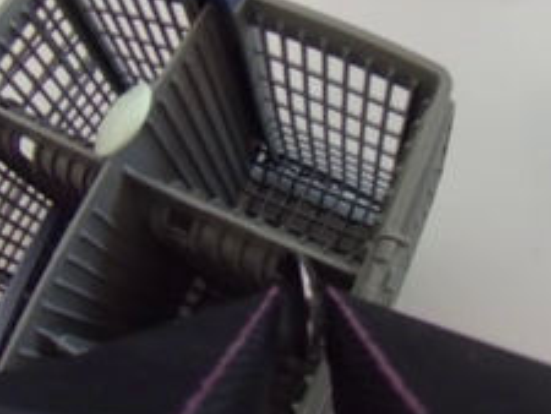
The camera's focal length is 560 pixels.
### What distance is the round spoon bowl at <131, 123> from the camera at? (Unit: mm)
Seen from the camera, the round spoon bowl at <131, 123> lies at a depth of 147mm.

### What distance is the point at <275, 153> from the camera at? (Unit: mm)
Seen from the camera, the point at <275, 153> lies at a depth of 233mm.

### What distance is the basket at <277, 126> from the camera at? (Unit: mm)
Seen from the camera, the basket at <277, 126> lies at a depth of 213mm.

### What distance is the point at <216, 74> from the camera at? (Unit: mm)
Seen from the camera, the point at <216, 74> lies at a depth of 173mm.

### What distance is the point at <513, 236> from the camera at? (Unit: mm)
Seen from the camera, the point at <513, 236> lies at a depth of 241mm.

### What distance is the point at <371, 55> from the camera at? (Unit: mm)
Seen from the camera, the point at <371, 55> lies at a depth of 150mm.

